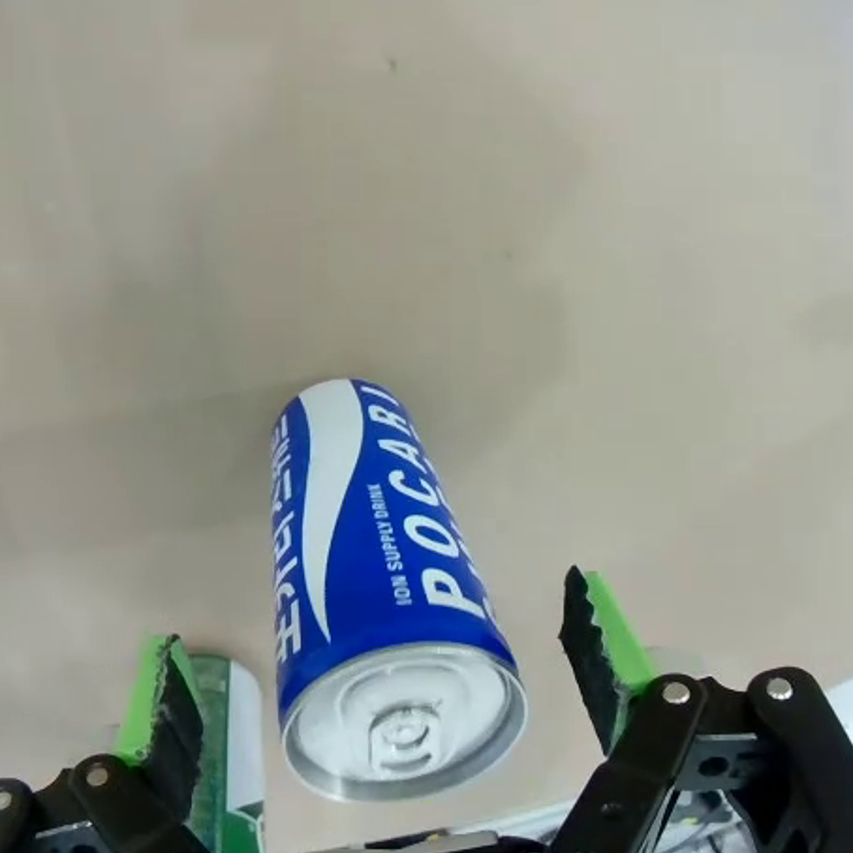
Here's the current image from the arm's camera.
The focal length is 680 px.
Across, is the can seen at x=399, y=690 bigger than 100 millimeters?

No

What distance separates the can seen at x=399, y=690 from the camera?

12.3 centimeters

